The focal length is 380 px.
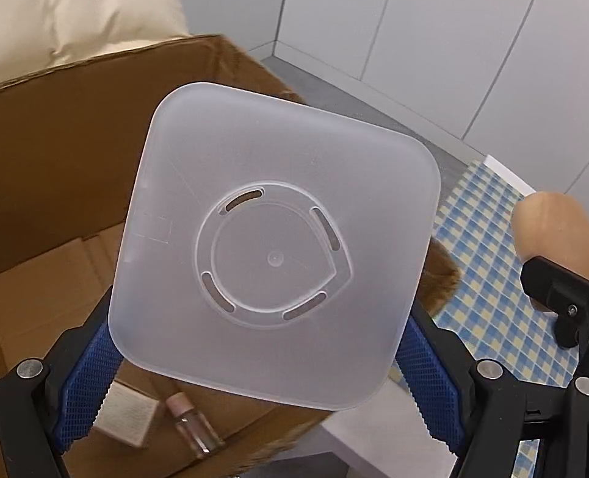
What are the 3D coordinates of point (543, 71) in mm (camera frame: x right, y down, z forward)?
(833, -507, 933)

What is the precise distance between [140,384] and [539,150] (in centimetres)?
136.8

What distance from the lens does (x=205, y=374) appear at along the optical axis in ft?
0.305

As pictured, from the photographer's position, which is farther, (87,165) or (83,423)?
(87,165)

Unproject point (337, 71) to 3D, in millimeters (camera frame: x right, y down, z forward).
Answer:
(183, -666, 1395)

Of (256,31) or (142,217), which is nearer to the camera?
(142,217)

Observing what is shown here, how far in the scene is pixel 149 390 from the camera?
299 millimetres

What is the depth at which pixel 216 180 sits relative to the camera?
0.285ft

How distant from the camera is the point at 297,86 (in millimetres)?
1386

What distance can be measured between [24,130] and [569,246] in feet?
1.165

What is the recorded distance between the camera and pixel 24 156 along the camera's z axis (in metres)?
0.237

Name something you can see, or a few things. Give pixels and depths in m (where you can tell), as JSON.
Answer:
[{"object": "frosted translucent plastic lid", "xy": [276, 249], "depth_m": 0.090}, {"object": "small pale carton", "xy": [132, 416], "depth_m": 0.237}, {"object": "little clear bottle", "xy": [193, 428]}]

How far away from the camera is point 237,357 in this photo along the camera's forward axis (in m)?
0.093

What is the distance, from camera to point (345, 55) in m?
1.330

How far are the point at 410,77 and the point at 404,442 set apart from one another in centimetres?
126.5

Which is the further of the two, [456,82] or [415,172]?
[456,82]

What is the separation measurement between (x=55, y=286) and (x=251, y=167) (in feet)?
1.091

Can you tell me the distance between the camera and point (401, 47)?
1.182 meters
